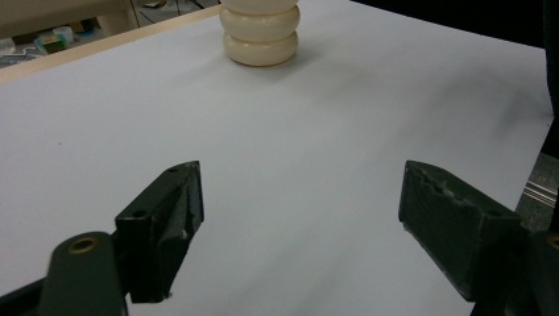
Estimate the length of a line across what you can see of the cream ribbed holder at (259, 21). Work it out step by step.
Real size ~ 9.0 cm
Edge pixels: (224, 32), (295, 32)
Size in pixels = 295 - 224 = 71 px
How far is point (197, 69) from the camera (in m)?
0.375
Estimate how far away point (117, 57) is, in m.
0.393
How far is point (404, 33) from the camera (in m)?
0.460
